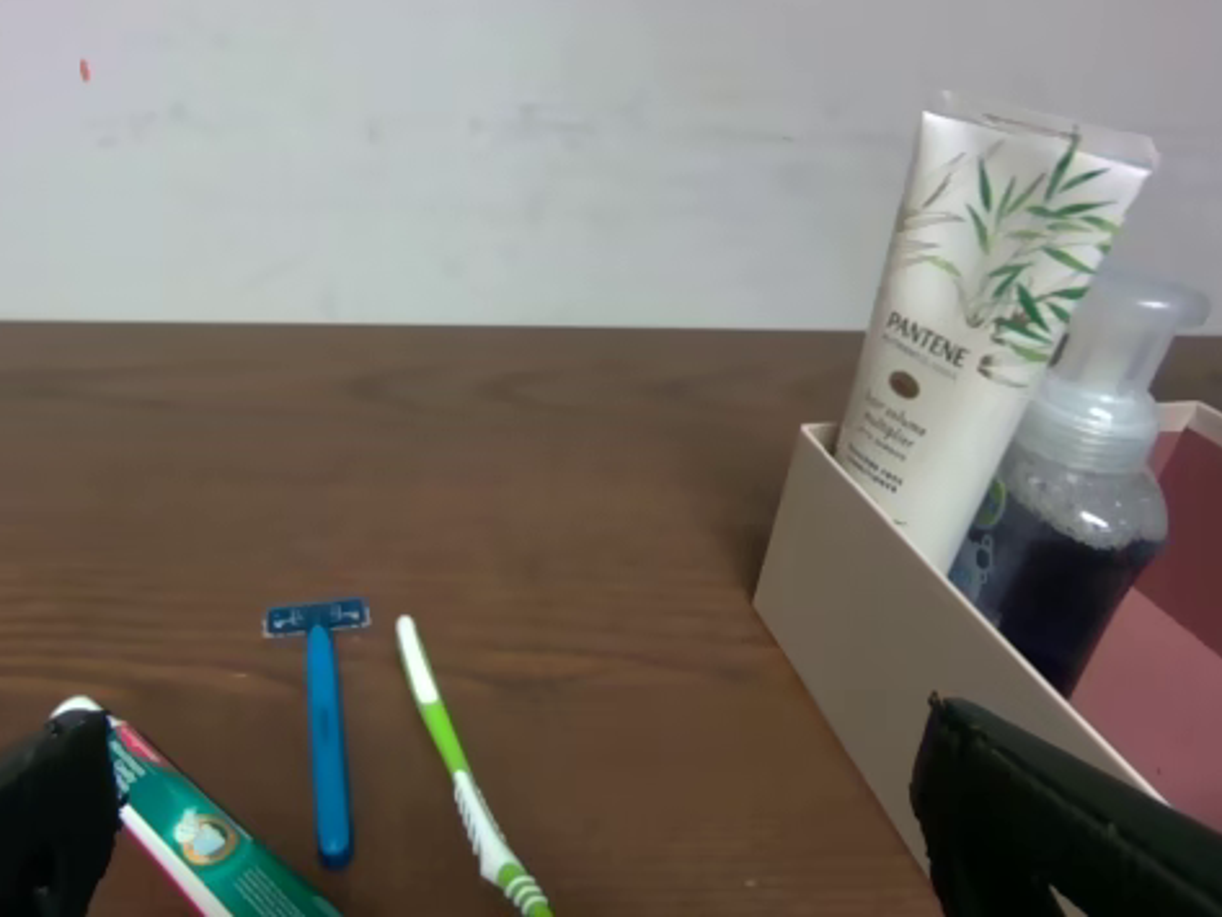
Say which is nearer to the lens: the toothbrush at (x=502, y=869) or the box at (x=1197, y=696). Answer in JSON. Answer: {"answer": "toothbrush"}
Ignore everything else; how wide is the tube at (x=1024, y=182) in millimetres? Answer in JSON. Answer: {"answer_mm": 57}
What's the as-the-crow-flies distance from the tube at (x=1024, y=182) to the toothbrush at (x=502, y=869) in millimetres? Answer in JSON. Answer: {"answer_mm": 249}
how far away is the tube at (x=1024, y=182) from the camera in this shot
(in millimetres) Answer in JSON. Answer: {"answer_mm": 235}
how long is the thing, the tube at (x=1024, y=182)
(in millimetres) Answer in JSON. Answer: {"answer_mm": 125}
